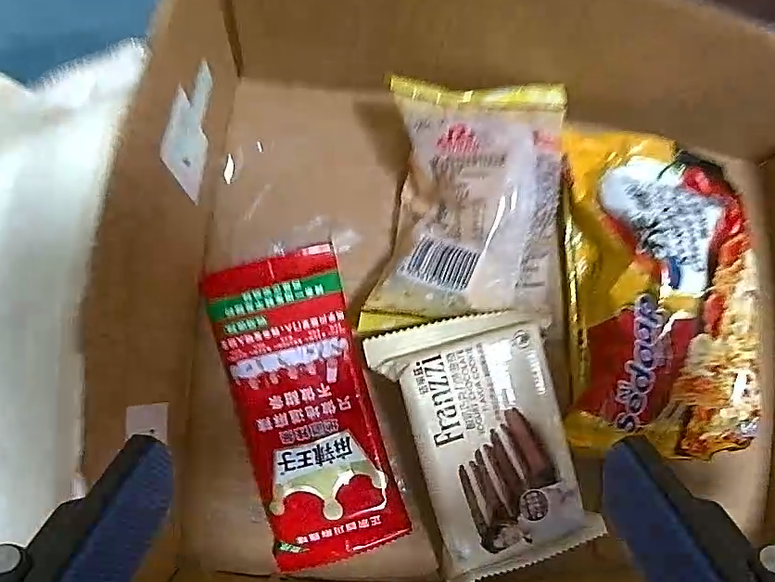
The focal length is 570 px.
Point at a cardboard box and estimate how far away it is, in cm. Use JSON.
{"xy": [276, 34], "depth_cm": 23.2}
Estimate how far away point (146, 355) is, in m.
0.187
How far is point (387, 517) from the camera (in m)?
0.232
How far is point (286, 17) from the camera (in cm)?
22.1
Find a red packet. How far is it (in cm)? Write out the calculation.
Position in the image: (286, 344)
Edge pixels: (263, 260), (347, 557)
Size in the image = sqrt((347 - 263)^2 + (557 - 260)^2) = 309 px
Real size ≈ 13.5 cm
Distance from the camera = focal length * real size / size in the image = 570 * 13.5 / 309 = 24.9 cm
